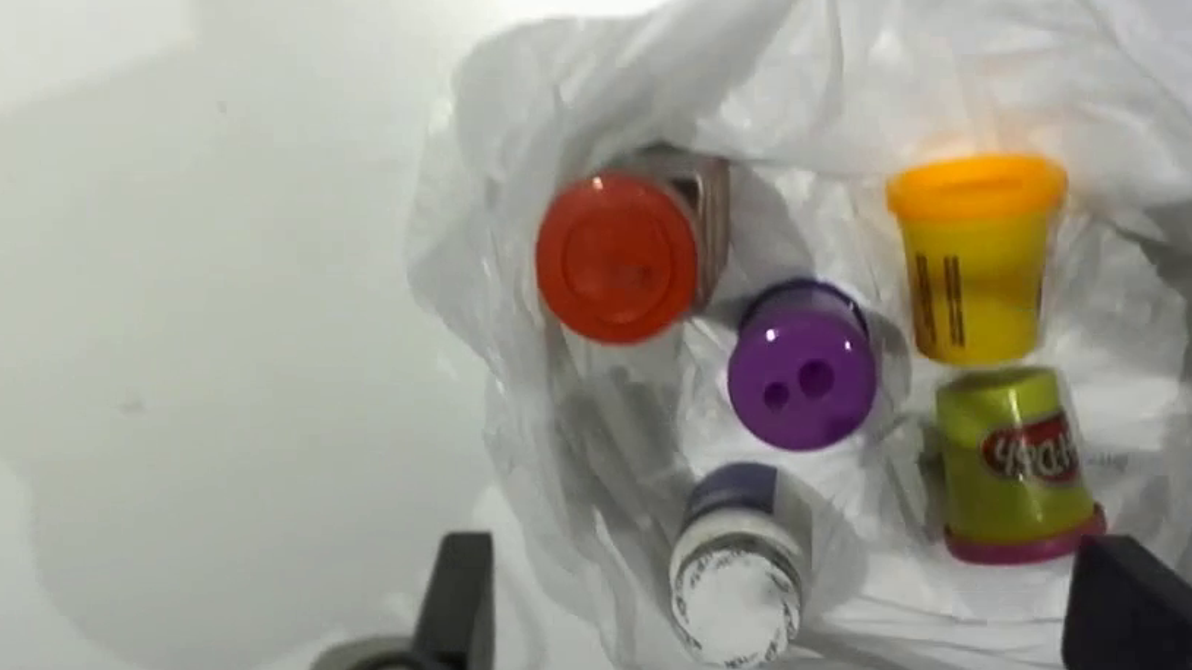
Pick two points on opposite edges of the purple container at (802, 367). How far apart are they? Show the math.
Actual size ~ 4.4 cm
Edges: (730, 364), (876, 364)
Size in pixels = 876 - 730 = 146 px
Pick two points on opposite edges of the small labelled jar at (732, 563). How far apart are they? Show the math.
Actual size ~ 4.3 cm
Edges: (671, 554), (806, 574)
Size in pixels = sqrt((806 - 671)**2 + (574 - 554)**2) = 136 px
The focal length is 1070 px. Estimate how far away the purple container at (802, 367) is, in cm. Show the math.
Distance = focal length * actual size / size in pixels = 1070 * 4.4 / 146 = 32.2 cm
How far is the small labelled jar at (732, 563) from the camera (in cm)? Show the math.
Distance = focal length * actual size / size in pixels = 1070 * 4.3 / 136 = 33.8 cm
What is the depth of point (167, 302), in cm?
43.7
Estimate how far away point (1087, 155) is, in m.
0.33
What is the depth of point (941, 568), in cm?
39.8
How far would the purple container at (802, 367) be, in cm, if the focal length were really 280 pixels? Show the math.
Distance = focal length * actual size / size in pixels = 280 * 4.4 / 146 = 8.4 cm
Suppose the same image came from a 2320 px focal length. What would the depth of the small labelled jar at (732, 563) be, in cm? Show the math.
Distance = focal length * actual size / size in pixels = 2320 * 4.3 / 136 = 73.4 cm
